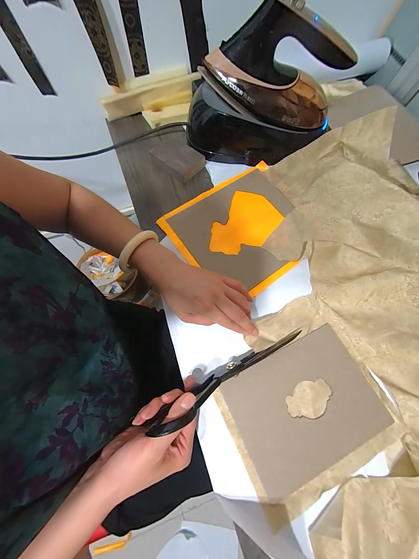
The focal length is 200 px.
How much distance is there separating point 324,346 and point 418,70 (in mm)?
706

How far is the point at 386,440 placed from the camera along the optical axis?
26.9 cm

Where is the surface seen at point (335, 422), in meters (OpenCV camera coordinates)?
(0.175, 0.199, 0.274)

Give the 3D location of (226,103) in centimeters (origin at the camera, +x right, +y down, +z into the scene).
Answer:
(3.1, -31.6, 35.5)

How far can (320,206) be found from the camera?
39.1 cm

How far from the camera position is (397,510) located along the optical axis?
0.234 metres

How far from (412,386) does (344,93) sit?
0.663 m

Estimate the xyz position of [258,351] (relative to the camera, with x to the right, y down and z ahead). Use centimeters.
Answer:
(7.0, 10.3, 28.1)

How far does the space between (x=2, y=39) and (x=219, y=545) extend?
1.521 metres

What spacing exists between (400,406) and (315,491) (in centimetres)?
16.4

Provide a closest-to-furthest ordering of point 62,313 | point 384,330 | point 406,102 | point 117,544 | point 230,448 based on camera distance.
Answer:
point 62,313 < point 230,448 < point 384,330 < point 406,102 < point 117,544

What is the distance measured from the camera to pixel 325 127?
1.352 feet

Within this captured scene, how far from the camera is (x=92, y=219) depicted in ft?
0.988

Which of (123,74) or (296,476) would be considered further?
(123,74)

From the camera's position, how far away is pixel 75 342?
20.2 centimetres

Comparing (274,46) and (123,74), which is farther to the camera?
(123,74)

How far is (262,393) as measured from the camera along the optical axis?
0.287 m

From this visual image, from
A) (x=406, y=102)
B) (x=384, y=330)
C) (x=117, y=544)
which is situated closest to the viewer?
(x=384, y=330)

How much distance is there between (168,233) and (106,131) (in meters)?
0.337

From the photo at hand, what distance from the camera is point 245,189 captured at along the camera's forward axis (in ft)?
1.352

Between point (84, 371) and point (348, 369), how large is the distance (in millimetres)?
358

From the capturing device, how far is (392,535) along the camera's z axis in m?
0.225

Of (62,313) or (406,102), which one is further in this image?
(406,102)
